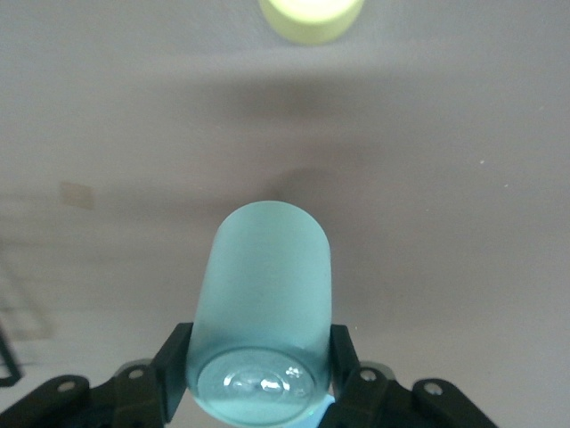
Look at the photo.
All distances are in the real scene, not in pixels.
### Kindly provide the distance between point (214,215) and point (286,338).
Looks like 207 mm.

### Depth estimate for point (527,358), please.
373 mm from the camera.

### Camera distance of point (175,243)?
I'd estimate 325 mm.

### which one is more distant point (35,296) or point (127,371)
That would be point (35,296).

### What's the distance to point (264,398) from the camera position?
Point (264,398) sits about 128 mm away.

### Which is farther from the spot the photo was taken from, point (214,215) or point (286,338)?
It's point (214,215).

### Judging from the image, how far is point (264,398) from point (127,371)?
I'd say 50 mm.

